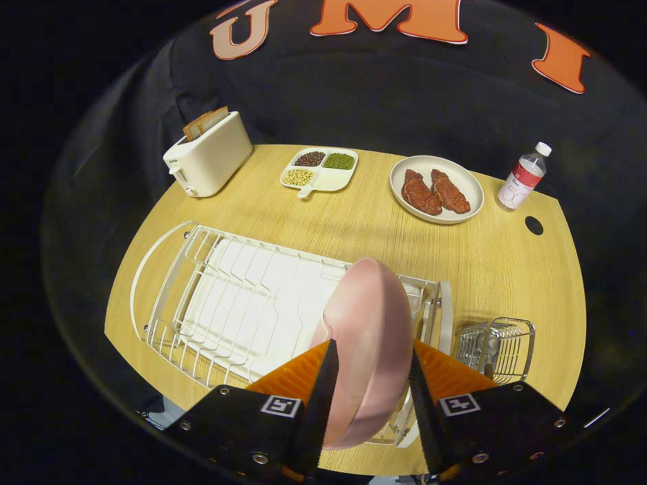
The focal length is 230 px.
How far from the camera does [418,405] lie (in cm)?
7.1

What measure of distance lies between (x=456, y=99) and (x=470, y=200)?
0.268m

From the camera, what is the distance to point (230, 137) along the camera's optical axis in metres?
0.467

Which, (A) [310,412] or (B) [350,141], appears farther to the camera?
(B) [350,141]

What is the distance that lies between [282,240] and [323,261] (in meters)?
0.105

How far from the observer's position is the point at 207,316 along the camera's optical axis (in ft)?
1.071

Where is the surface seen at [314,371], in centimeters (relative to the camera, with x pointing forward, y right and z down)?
(10.0, -0.8, 7.6)

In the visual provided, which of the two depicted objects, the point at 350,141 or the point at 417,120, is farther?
the point at 350,141

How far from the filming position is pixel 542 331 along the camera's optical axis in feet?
0.679

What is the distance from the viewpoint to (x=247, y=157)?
56.6cm

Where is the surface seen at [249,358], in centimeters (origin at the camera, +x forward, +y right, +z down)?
(28.0, -11.8, 18.9)

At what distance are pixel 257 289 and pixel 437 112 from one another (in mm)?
549

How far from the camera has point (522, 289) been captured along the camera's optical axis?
0.258 meters

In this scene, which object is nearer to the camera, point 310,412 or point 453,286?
point 310,412

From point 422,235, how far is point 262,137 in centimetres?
64.8

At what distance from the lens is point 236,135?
19.23 inches

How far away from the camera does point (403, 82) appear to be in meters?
0.353
